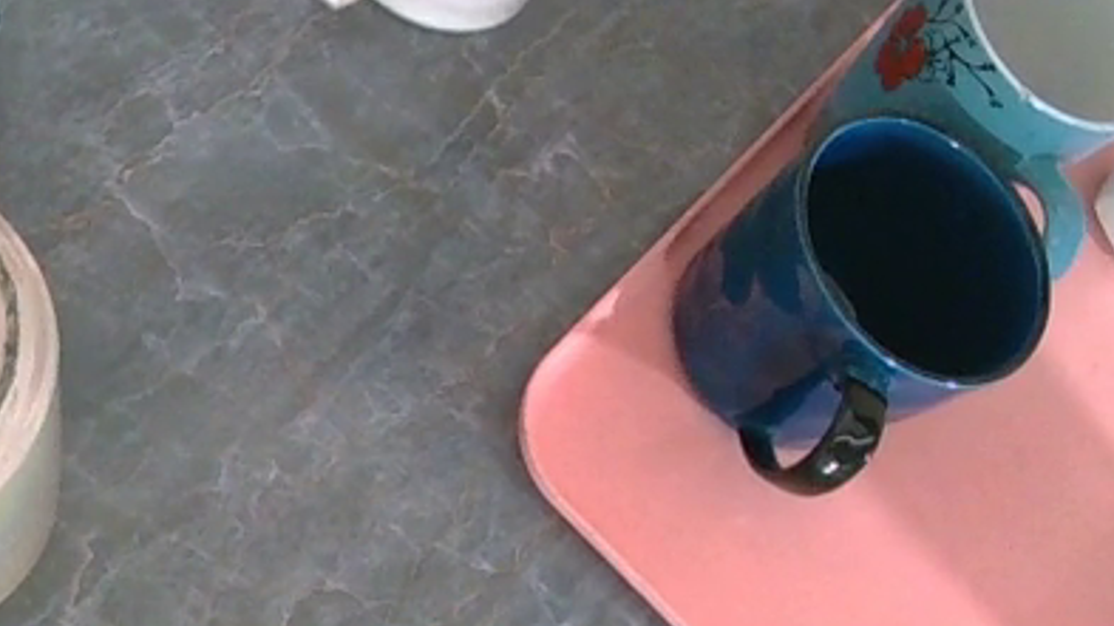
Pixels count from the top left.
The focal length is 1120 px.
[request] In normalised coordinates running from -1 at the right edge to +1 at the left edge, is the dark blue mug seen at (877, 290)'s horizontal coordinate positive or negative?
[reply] Negative
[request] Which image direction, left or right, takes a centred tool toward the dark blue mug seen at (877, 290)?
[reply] Right
